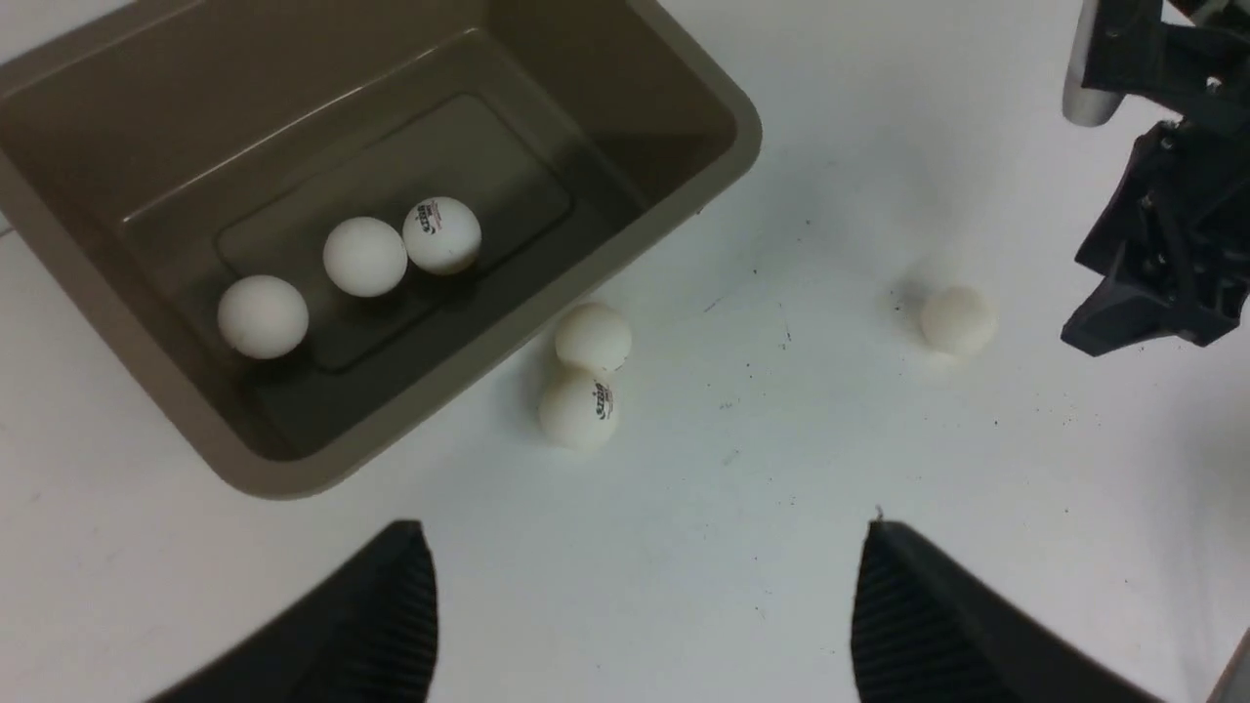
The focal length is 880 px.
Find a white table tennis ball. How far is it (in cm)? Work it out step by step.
Pixel: (262, 310)
Opposite edges: (263, 275), (263, 358)
Apparent span = 358 − 275 = 83 px
True span ≈ 3.9 cm
Depth = focal length × true span / apparent span = 880 × 3.9 / 83 = 41.3 cm
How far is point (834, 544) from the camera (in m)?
0.48
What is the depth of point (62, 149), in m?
0.40
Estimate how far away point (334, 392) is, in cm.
44.3
